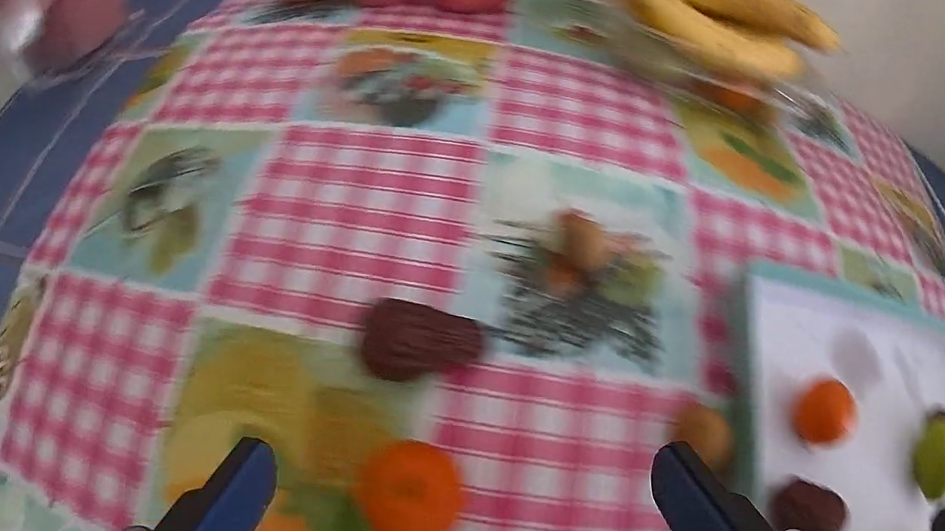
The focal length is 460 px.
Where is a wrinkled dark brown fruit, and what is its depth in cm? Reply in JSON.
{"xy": [408, 340], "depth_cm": 17.0}
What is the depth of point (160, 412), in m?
0.172
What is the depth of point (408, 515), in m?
0.138
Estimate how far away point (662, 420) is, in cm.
18.6
